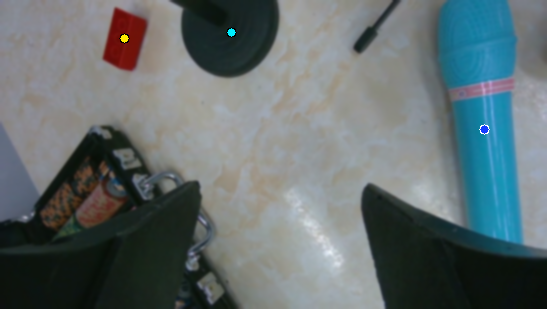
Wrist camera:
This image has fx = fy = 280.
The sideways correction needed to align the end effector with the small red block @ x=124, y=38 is 179 millimetres left.
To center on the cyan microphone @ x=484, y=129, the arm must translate right.
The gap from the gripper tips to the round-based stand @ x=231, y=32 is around 193 millimetres.
